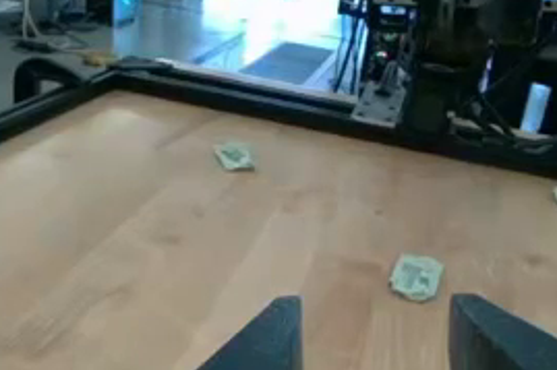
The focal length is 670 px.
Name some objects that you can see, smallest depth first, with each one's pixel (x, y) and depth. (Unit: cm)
crumpled green banknote: [415, 278], 48.8 cm
crumpled green banknote: [232, 156], 65.9 cm

